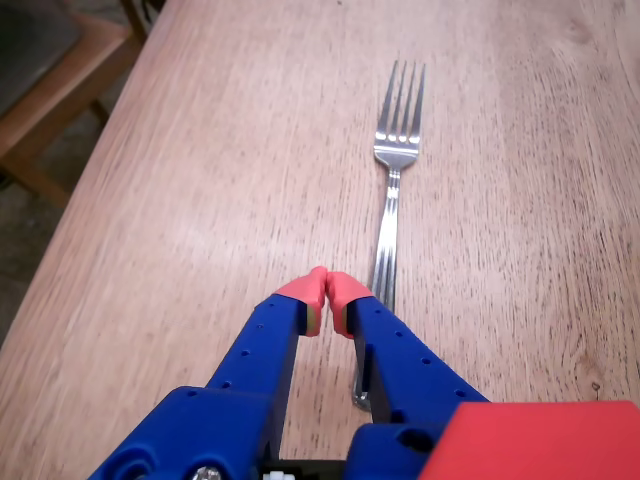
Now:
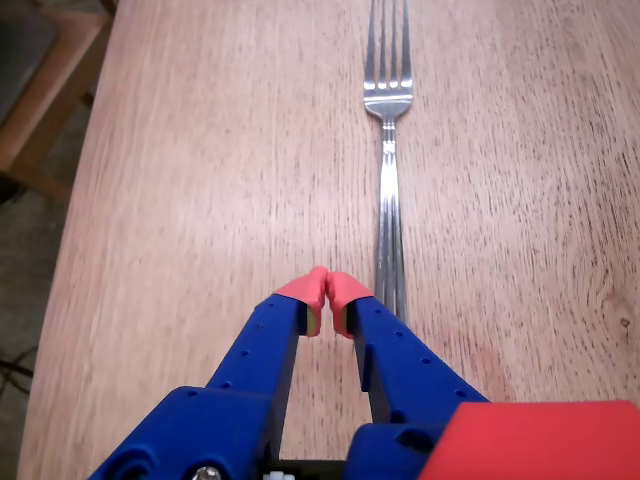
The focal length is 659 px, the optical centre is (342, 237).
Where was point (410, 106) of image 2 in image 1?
moved
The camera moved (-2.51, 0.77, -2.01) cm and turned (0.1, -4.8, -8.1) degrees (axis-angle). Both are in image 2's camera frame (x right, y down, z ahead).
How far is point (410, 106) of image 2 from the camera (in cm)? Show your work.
Same point in image 1: it moved, so can't triangulate
Depth by eye ≈ 34.2 cm
